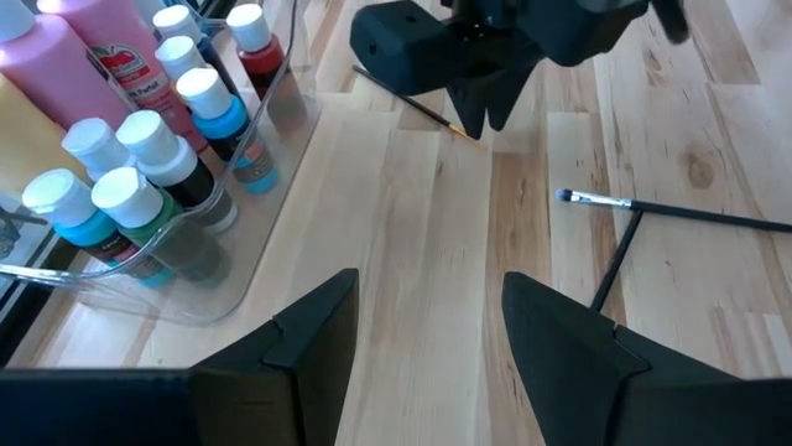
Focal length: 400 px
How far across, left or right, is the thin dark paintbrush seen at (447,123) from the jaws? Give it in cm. right: 3.1
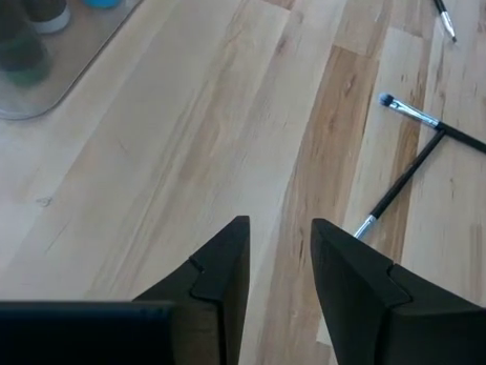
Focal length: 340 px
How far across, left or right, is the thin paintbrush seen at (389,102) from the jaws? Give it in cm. right: 10.1
